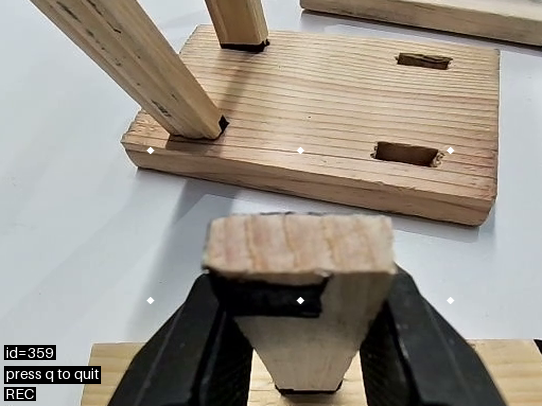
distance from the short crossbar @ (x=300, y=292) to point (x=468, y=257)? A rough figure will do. 14 centimeters
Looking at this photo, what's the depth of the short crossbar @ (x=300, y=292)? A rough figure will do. 6 centimeters
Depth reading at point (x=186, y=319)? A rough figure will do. 6 centimeters
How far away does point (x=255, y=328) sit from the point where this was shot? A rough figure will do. 7 centimeters
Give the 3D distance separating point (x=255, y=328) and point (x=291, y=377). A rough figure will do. 4 centimeters
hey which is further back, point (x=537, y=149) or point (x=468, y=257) point (x=537, y=149)
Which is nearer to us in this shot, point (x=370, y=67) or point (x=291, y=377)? point (x=291, y=377)
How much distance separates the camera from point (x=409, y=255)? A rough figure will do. 16 centimeters
